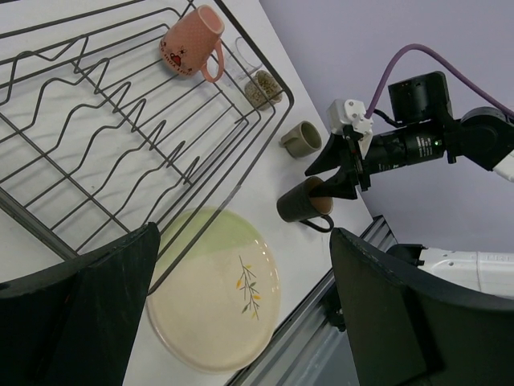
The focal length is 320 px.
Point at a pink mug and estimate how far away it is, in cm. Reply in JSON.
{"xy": [186, 46], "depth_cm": 44.5}
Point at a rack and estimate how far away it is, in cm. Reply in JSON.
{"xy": [116, 144], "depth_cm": 39.1}
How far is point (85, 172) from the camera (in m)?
0.351
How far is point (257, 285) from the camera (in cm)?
45.9
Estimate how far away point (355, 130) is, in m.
0.407
